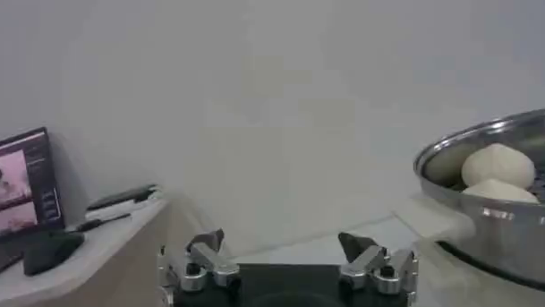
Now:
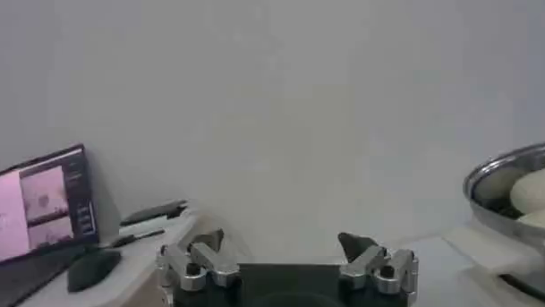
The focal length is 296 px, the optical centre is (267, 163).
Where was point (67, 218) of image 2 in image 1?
[31, 204]
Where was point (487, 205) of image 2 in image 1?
[437, 181]
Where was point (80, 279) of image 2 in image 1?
[37, 263]
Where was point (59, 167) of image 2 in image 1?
[20, 152]
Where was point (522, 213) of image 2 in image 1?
[469, 188]
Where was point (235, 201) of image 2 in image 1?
[205, 185]
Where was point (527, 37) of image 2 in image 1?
[486, 21]
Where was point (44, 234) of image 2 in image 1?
[6, 221]
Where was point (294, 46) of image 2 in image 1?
[262, 27]
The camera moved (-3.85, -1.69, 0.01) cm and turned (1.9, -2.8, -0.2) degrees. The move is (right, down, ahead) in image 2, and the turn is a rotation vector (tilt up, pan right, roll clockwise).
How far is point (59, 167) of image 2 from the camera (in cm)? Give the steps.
Same point in image 1: (20, 152)
Lens distortion: small
Corrected for the turn = (20, 152) rotated by (-1.9, 2.8, 0.2) degrees = (44, 161)
Shift in x = 44 - 59 = -15 px
Pixels from centre = 44 - 267 = -223 px
Depth = (focal length × move right - pixels from centre × move ahead) / shift = (296 × (-3.85) - (-223) × 0.01) / (-15) = (-1139.6 - (-2.23)) / (-15) = -1137.37 / (-15) = 75.8 cm
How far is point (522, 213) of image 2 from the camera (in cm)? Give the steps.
Same point in image 1: (469, 188)
Lens distortion: small
Corrected for the turn = (469, 188) rotated by (-1.9, 2.8, 0.2) degrees = (492, 200)
Shift in x = 492 - 522 = -30 px
Pixels from centre = 492 - 267 = 225 px
Depth = (focal length × move right - pixels from centre × move ahead) / shift = (296 × (-3.85) - 225 × 0.01) / (-30) = (-1139.6 - 2.25) / (-30) = -1141.85 / (-30) = 38.1 cm
